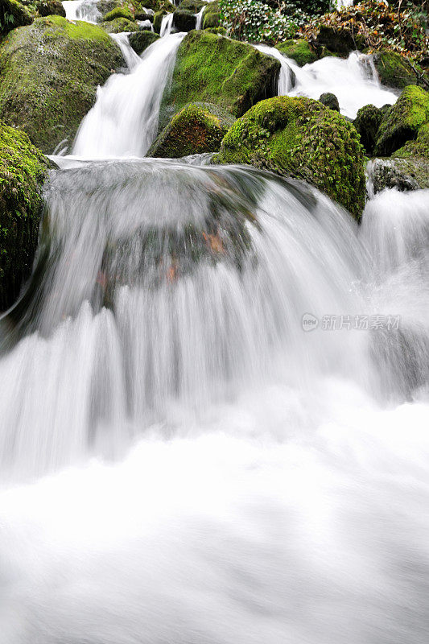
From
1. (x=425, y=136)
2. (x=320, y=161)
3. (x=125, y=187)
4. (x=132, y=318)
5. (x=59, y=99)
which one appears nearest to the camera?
(x=132, y=318)

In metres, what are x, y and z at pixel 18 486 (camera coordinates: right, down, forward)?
(-1.05, 0.88, 2.03)

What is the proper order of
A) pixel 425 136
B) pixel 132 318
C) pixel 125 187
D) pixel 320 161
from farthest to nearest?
pixel 425 136, pixel 320 161, pixel 125 187, pixel 132 318

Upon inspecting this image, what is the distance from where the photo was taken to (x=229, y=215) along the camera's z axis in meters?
3.20

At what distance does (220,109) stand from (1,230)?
543 cm

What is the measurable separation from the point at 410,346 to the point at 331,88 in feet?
32.4

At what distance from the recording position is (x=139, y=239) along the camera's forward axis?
2.85 m

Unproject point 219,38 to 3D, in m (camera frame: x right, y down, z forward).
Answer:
(0.10, -6.12, 8.18)

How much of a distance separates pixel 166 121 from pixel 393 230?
581 cm

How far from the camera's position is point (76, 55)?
8.41 m

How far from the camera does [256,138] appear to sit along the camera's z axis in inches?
178

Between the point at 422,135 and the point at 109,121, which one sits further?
the point at 109,121

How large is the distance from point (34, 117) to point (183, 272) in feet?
22.3

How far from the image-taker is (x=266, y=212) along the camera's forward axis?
3.53 meters

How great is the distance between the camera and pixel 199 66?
8.20 m

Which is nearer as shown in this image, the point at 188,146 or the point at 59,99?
the point at 188,146

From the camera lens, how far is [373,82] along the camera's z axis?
36.0 feet

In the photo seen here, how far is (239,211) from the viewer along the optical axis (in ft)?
10.9

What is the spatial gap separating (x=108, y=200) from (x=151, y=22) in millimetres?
18572

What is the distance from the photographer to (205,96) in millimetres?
7898

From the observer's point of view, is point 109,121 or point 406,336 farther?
point 109,121

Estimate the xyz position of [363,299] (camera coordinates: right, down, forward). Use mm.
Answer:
(1364, -210, 3471)

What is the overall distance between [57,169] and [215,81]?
5514mm
